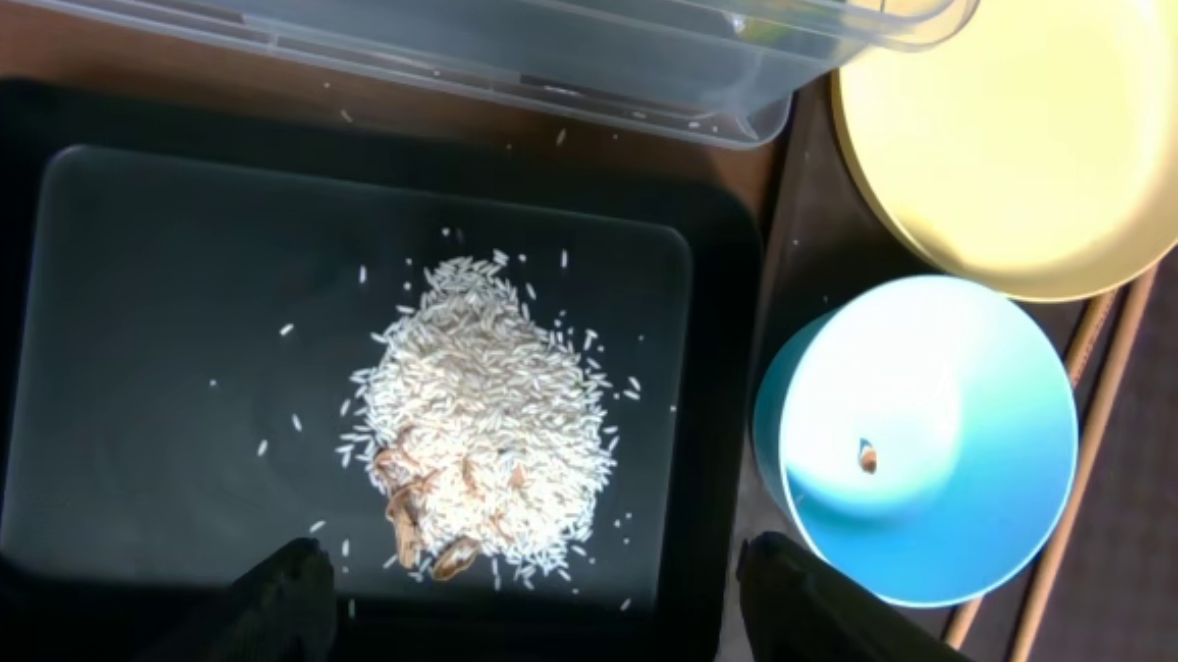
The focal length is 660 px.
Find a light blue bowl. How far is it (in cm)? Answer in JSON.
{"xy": [922, 379], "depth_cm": 27.8}
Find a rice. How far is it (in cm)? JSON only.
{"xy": [482, 390], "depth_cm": 24.9}
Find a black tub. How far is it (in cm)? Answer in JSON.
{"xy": [143, 231], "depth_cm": 24.1}
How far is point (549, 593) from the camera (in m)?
0.264
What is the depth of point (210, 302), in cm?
24.5
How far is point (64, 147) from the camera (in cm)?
23.4
